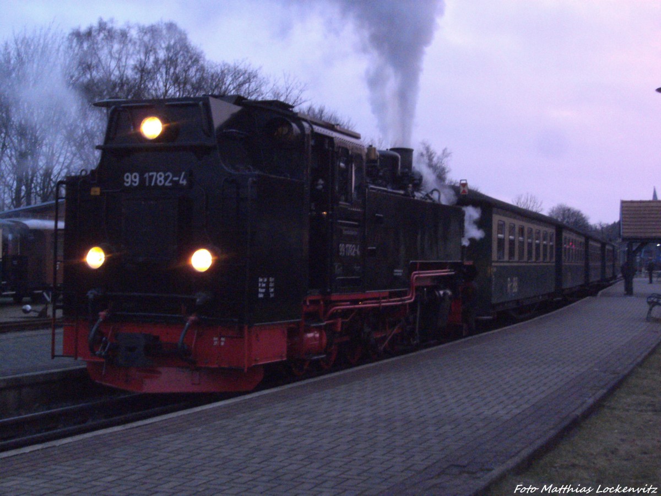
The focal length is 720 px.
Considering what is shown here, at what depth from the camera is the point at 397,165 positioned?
11852 mm

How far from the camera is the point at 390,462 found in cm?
528

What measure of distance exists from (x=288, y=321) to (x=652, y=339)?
9.48m

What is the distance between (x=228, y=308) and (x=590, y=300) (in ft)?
76.4

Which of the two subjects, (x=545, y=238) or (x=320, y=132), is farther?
(x=545, y=238)

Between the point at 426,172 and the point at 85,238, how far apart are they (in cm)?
760

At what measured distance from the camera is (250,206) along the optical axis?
7.48 metres

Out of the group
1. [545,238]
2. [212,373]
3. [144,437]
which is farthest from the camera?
[545,238]

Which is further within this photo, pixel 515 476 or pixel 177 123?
pixel 177 123

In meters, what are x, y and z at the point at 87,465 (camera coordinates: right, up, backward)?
(-1.74, -1.55, -5.16)

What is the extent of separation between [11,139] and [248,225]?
11.7 metres

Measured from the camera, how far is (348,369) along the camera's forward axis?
31.9ft

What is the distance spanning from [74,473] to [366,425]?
2573mm

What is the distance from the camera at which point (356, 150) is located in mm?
9656

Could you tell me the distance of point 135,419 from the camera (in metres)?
7.43

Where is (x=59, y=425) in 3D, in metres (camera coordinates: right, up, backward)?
(-2.88, -1.89, -7.66)

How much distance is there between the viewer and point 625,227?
2867 centimetres

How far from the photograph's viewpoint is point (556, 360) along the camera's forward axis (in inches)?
429

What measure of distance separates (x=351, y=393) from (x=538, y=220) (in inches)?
618

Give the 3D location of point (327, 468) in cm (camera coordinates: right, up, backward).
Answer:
(-2, -157, -513)

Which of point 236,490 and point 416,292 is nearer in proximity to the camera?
point 236,490

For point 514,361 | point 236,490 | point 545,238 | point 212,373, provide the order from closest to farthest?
point 236,490, point 212,373, point 514,361, point 545,238

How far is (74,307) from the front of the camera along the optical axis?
8.30m
